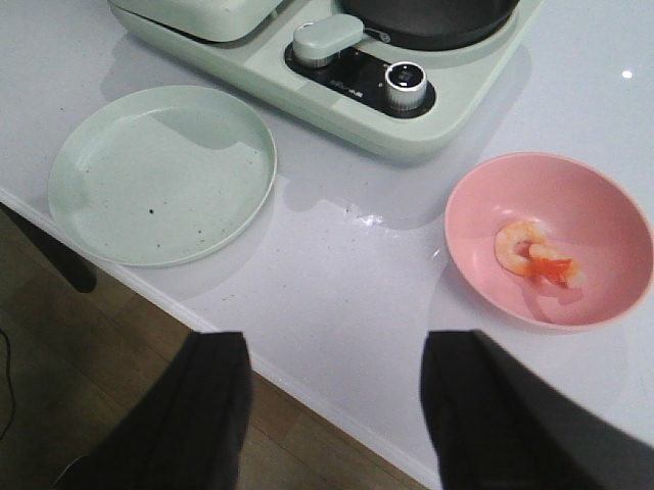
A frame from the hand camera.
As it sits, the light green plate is 0.02 m tall.
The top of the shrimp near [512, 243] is 0.02 m above the table.
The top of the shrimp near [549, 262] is 0.03 m above the table.
